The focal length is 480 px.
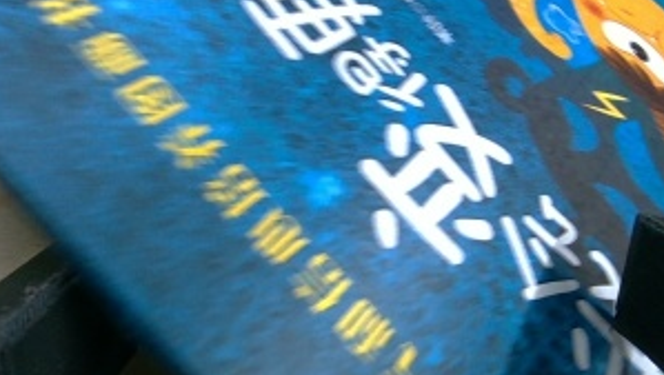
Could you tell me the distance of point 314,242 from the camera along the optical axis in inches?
2.84

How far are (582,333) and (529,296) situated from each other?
0.49 inches

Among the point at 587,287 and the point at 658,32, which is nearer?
the point at 587,287

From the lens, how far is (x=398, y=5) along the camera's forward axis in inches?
4.25

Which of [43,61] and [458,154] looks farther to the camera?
[458,154]

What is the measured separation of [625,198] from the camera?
110 mm

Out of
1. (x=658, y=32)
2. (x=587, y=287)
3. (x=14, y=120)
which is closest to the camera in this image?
(x=14, y=120)

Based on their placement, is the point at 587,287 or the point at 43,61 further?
the point at 587,287

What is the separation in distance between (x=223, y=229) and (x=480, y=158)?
54 mm

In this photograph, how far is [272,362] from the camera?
7.0cm

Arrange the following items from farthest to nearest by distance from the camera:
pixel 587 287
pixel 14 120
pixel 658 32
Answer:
pixel 658 32
pixel 587 287
pixel 14 120

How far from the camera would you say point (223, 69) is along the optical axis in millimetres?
80

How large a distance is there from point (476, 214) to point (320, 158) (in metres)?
0.031

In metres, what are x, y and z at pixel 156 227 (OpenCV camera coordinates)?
(-0.023, 0.005, 0.064)

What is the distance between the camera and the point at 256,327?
2.82 inches

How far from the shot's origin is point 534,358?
79 mm

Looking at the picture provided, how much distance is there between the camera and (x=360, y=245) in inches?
2.96

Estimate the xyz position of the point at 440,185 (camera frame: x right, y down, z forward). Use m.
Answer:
(0.020, 0.000, 0.088)

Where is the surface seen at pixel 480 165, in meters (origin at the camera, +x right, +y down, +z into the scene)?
(0.029, -0.004, 0.094)

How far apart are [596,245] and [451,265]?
0.038 m

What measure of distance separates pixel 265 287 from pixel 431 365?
0.030m

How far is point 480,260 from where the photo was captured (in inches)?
3.28
